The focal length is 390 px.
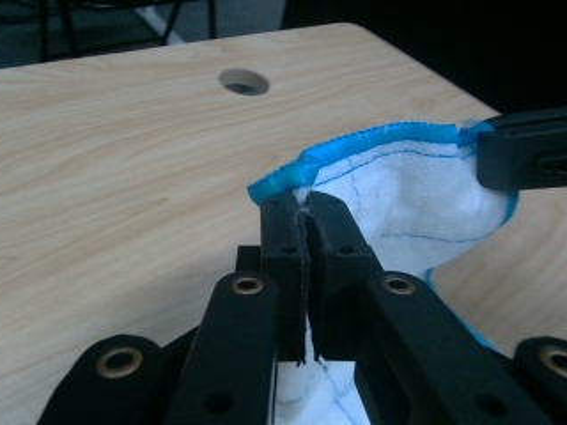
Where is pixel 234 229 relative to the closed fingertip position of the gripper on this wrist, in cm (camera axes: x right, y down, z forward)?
(-3.5, 0.3, 13.4)

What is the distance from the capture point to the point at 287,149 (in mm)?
316

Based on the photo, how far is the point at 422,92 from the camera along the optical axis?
440 mm

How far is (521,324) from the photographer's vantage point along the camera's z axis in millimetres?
250

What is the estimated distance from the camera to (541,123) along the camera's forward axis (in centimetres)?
14.9

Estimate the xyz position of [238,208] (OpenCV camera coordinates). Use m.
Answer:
(-0.031, -0.003, 0.261)

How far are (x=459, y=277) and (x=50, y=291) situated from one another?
9.87 inches

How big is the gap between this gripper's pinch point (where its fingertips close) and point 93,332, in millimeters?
131

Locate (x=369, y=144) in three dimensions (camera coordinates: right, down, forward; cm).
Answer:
(2.6, -2.1, 11.9)

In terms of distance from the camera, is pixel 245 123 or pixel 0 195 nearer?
pixel 0 195

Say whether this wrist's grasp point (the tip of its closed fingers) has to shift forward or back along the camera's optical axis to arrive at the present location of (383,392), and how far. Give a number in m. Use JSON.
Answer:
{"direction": "back", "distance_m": 0.046}

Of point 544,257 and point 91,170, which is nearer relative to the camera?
point 91,170

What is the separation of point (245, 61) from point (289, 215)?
351 mm

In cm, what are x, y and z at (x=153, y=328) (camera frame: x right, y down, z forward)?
(-6.7, 5.9, 19.3)

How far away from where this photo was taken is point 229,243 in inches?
9.42

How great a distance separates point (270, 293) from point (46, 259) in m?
0.185

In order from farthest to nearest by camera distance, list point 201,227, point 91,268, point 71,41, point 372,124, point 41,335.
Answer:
point 71,41 > point 372,124 > point 201,227 > point 91,268 > point 41,335

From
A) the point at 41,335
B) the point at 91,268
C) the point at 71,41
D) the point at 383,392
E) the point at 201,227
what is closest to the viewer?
the point at 383,392

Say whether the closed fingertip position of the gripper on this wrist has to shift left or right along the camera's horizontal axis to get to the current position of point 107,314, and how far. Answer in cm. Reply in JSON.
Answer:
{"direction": "left", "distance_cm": 9.4}

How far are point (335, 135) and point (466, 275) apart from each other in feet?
0.516

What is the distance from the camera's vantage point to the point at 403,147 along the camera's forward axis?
0.126 meters

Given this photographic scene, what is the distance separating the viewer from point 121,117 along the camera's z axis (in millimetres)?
296

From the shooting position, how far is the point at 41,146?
0.843 feet

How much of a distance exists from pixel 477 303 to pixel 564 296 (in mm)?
74

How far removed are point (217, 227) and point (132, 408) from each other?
0.651 feet

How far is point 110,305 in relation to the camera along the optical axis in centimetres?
19.5
